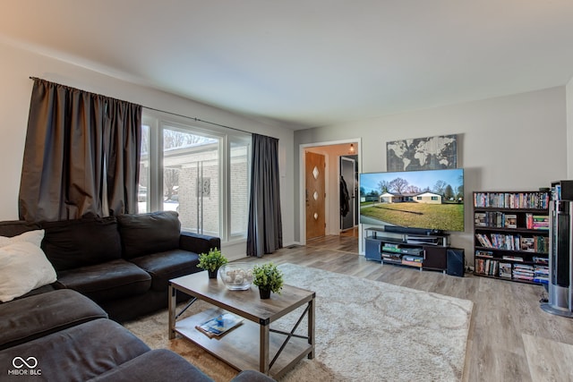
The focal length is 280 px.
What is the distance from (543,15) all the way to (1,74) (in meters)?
4.46

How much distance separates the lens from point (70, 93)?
2.74m

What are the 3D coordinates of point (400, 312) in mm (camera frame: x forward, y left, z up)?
(2584, -1069, -1141)

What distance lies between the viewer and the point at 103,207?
2.99 meters

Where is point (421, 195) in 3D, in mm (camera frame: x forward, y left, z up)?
(4098, -2001, -66)

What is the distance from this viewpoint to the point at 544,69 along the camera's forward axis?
9.63 ft

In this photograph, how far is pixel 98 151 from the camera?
2904 mm

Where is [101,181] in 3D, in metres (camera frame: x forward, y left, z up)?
(2.98, 2.00, 0.11)

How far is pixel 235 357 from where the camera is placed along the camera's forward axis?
1.78 meters

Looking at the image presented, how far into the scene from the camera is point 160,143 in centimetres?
362

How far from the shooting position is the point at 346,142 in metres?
5.21

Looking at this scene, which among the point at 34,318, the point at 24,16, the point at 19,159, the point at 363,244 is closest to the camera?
the point at 34,318

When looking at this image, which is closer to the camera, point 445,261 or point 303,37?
point 303,37

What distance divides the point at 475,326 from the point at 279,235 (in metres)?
3.45

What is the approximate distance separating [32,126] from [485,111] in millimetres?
5344

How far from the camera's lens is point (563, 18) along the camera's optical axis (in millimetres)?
2072

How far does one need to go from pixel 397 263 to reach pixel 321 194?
298 centimetres

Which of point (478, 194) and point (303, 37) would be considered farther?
point (478, 194)

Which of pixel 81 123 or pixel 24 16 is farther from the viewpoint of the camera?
pixel 81 123

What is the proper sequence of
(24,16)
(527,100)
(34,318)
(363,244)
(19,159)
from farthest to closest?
(363,244), (527,100), (19,159), (24,16), (34,318)

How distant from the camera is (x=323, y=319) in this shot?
244 centimetres

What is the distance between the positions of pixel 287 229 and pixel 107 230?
3.54 metres

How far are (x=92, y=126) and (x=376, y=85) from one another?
3236mm
